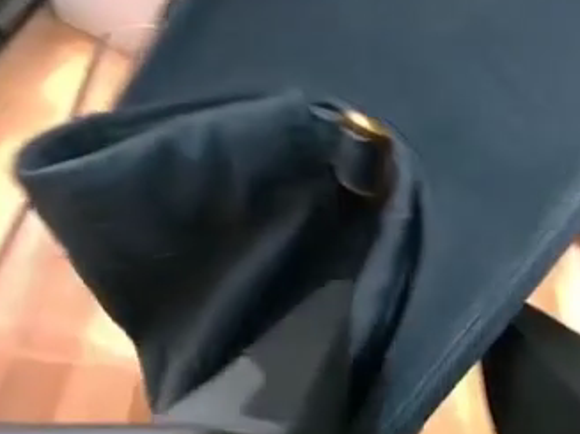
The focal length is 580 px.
Is the spot at x=476, y=190 less than 41 mm out from the lens? Answer in JSON.
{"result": false}
Tell me which of the spot at x=359, y=231 and the spot at x=536, y=388 is more distant from the lens. Answer in JSON.
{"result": "spot at x=359, y=231"}
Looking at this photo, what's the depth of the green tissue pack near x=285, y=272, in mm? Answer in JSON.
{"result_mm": null}
Give a pixel on a brass eyelet, and its distance along the optical axis in mm. Answer in JSON.
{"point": [366, 156], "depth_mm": 113}
